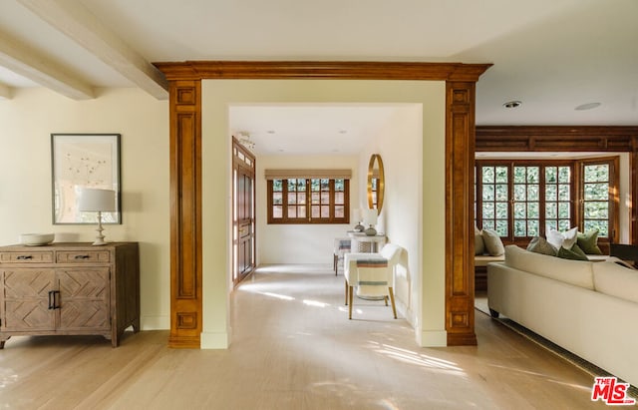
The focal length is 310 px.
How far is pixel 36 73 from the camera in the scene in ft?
8.55

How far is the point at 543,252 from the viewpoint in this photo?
3.32 m

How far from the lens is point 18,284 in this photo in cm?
282

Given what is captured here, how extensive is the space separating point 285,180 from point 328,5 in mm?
5353

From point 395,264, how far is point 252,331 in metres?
1.71

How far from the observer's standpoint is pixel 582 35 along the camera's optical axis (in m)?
2.33

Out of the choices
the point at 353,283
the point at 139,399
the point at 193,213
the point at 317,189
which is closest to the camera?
the point at 139,399

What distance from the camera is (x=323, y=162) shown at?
720 cm

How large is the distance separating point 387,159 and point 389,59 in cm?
189

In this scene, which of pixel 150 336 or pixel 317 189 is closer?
pixel 150 336

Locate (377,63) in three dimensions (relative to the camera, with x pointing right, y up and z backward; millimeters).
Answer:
(513, 1246, -2764)

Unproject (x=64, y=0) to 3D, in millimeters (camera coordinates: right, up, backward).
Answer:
(-1499, 1203, -1849)

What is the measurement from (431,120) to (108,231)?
3.44 m

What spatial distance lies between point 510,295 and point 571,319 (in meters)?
0.75

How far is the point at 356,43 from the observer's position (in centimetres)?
246

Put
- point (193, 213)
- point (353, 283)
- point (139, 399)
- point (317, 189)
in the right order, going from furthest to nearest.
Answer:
1. point (317, 189)
2. point (353, 283)
3. point (193, 213)
4. point (139, 399)

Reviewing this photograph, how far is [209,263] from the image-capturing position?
2830 millimetres

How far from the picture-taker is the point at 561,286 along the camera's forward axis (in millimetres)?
2658

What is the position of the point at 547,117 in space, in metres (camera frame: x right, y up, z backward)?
(3.34, 1.28, -4.59)

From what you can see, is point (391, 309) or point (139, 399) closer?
point (139, 399)

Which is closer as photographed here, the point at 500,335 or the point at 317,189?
the point at 500,335

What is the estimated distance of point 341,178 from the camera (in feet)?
23.3

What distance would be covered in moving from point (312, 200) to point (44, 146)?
4843 millimetres
